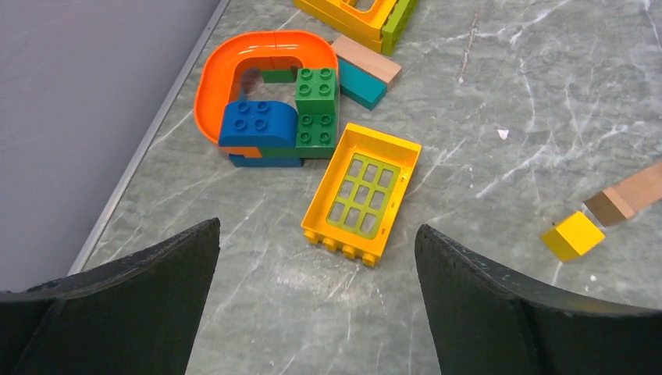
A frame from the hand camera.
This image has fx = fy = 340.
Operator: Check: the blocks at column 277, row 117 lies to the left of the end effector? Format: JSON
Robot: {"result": true}
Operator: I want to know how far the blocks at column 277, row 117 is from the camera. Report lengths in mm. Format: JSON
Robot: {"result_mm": 267}
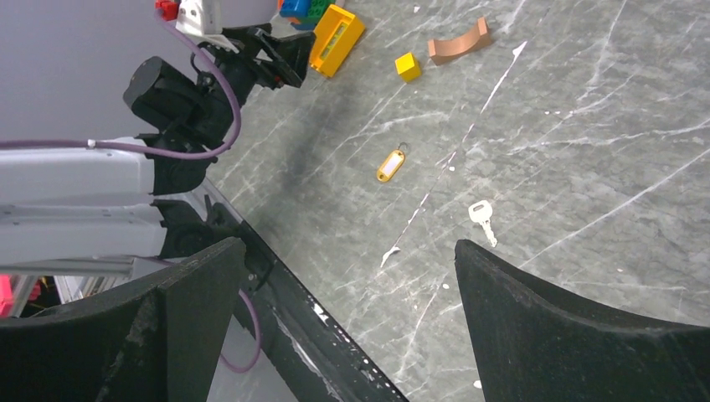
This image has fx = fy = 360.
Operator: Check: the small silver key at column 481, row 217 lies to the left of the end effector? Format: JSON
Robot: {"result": false}
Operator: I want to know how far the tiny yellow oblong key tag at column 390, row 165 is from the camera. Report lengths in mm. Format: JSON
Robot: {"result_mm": 500}
